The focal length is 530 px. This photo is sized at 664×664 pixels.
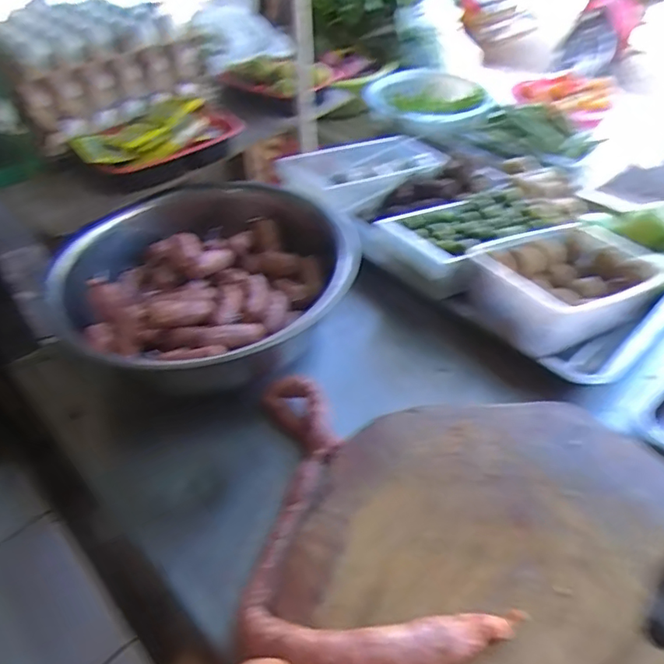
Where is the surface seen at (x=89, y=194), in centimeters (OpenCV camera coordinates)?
(-33.4, -18.9, 72.8)

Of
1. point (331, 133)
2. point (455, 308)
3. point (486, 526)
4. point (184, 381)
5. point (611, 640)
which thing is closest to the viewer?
point (611, 640)

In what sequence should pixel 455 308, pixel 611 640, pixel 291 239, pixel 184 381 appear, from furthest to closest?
pixel 291 239 → pixel 455 308 → pixel 184 381 → pixel 611 640

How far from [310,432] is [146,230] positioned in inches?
16.87

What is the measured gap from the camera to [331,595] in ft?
1.334

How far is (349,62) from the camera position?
3.869 ft

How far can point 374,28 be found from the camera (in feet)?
3.884

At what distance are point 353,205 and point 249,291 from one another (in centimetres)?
28.7

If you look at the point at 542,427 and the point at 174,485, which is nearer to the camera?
the point at 542,427

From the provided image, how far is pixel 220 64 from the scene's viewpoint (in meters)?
0.963

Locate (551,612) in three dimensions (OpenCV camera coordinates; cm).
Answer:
(16.2, 20.6, 39.8)

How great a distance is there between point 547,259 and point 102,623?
41.41 inches

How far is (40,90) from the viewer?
750 millimetres

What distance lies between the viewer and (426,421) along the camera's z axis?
0.517 meters

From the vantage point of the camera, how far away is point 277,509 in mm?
542

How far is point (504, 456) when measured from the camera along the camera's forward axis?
49.3 cm

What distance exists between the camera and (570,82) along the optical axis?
3.756 ft

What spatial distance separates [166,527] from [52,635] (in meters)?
0.727

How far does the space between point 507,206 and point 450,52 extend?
688 millimetres

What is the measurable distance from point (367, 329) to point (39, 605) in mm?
921

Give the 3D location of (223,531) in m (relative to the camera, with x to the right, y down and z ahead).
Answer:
(-0.108, 0.199, 0.539)

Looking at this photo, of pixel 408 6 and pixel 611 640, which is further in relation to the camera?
pixel 408 6

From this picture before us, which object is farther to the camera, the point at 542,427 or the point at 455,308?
the point at 455,308
